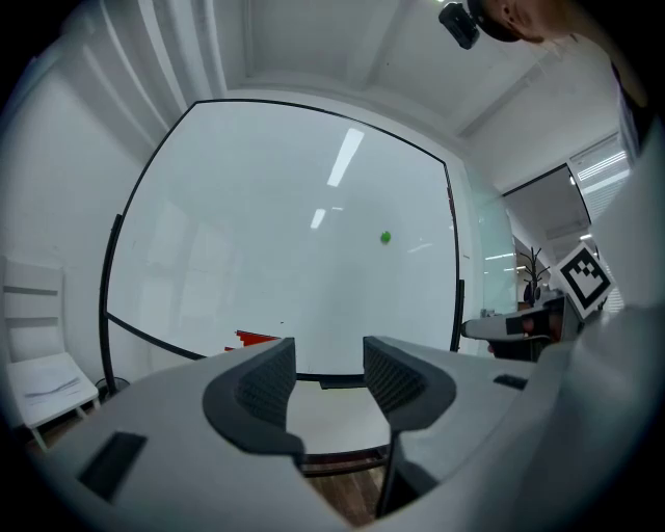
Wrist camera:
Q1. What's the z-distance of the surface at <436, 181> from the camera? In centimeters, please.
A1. 56 cm

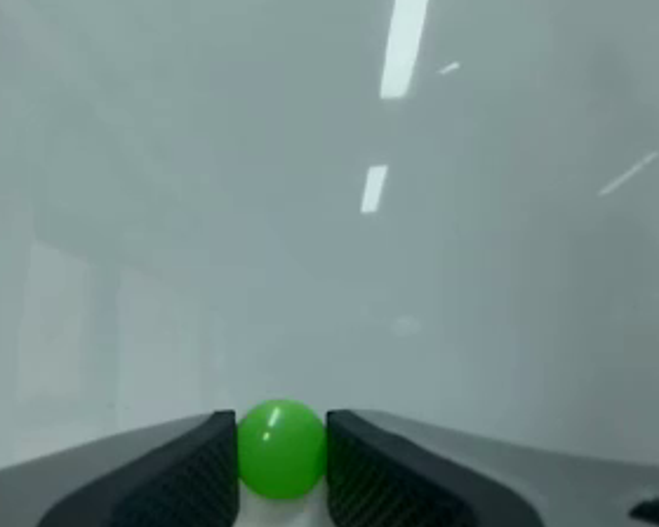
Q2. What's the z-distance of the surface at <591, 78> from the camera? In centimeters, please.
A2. 15 cm

